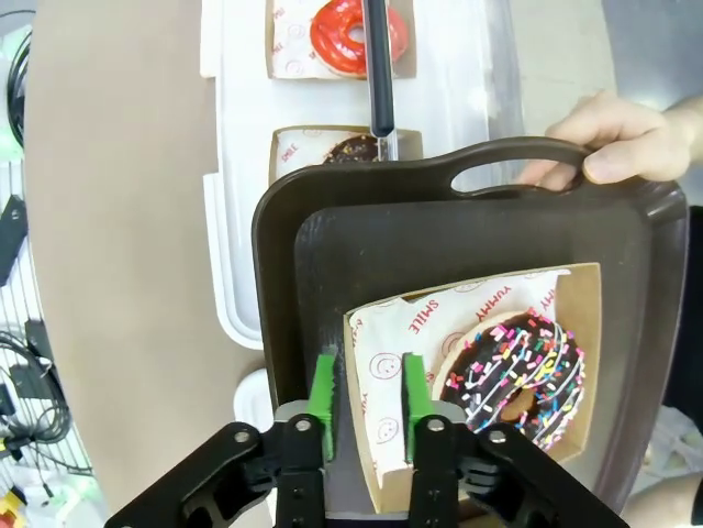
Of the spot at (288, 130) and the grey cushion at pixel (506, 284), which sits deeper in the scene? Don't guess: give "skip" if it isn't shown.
skip

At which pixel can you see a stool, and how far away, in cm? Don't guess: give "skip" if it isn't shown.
skip

